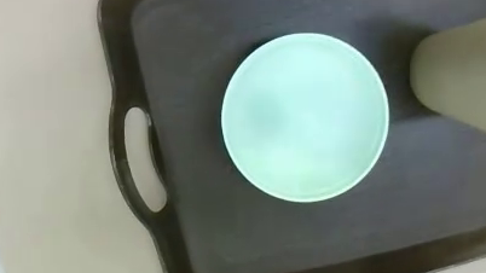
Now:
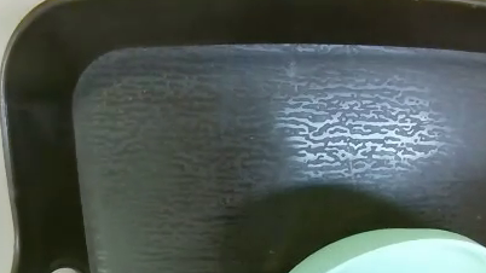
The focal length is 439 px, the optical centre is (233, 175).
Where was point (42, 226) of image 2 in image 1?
[124, 83]
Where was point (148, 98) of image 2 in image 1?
[167, 16]
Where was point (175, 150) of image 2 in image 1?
[185, 38]
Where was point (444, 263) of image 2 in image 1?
[331, 64]
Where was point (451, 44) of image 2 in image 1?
out of view
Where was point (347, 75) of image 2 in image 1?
out of view
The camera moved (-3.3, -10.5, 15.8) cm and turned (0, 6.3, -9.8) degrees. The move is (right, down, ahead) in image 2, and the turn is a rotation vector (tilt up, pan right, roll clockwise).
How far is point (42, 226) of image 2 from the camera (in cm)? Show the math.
In image 1: (124, 83)
Lens distortion: too large to triangulate
Depth: about 15.3 cm
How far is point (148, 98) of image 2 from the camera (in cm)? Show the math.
In image 1: (167, 16)
Lens distortion: too large to triangulate
Depth: about 16.0 cm
